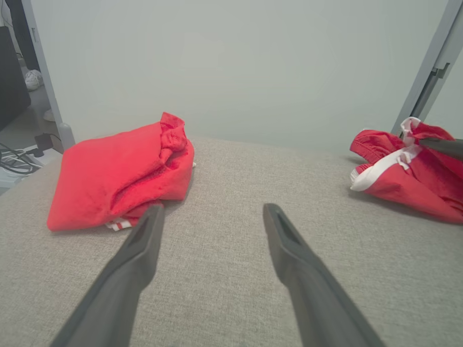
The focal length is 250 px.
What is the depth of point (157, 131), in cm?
30.6
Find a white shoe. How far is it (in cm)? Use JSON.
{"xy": [34, 81], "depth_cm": 175.5}
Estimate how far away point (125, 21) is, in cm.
59.7
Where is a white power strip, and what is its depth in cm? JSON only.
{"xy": [0, 179], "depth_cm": 94.2}
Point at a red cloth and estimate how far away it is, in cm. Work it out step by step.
Location: (127, 168)
Edges: (52, 202), (193, 153)
Apparent size = √((193 − 52)² + (202 − 153)²) = 149 px
Physical size ≈ 15.1 cm
Depth = focal length × physical size ÷ apparent size = 250 × 15.1 ÷ 149 = 25.3 cm
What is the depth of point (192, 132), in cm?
73.0
